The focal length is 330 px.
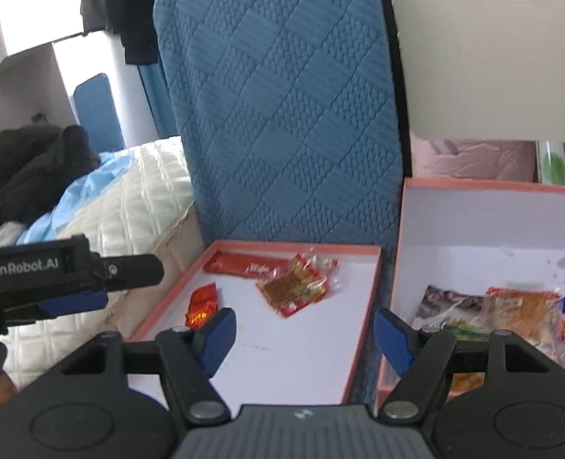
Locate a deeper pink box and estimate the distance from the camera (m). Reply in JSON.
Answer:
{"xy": [492, 245], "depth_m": 0.426}

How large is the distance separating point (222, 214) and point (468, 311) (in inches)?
16.38

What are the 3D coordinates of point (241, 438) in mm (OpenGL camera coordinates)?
(-8, -35, -48)

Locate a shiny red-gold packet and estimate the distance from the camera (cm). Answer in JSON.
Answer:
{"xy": [203, 303], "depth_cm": 49.6}

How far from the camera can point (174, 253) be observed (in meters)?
0.546

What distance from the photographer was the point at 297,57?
385mm

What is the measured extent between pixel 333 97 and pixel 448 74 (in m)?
0.161

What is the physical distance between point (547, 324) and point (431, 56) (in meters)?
0.357

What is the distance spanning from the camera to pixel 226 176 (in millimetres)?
523

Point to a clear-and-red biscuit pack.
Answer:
(296, 288)

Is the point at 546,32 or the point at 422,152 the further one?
the point at 422,152

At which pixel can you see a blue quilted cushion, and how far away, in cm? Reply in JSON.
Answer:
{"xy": [287, 107], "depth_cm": 42.6}

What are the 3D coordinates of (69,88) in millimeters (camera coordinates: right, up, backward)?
(-1267, 831, -1527)

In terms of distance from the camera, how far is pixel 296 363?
372mm

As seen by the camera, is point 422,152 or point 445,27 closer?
point 445,27

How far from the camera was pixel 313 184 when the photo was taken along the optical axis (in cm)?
47.2

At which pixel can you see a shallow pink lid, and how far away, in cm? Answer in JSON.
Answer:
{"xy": [300, 339], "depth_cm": 40.4}

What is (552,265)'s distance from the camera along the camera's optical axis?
14.18 inches

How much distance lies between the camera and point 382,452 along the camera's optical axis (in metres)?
0.043

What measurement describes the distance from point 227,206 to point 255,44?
0.269 metres

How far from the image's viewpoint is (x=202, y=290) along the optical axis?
20.74 inches

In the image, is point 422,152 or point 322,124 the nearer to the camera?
point 322,124

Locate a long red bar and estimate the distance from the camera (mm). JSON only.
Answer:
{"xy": [242, 265], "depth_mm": 561}
